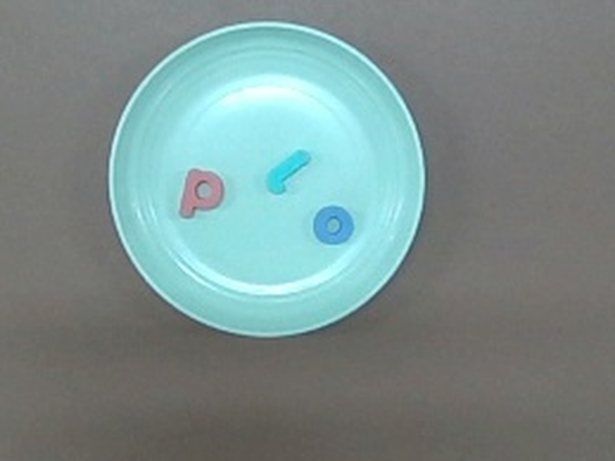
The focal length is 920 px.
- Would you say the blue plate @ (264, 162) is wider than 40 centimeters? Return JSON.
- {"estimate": false}
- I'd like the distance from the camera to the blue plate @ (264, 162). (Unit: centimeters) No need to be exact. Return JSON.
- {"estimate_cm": 59}
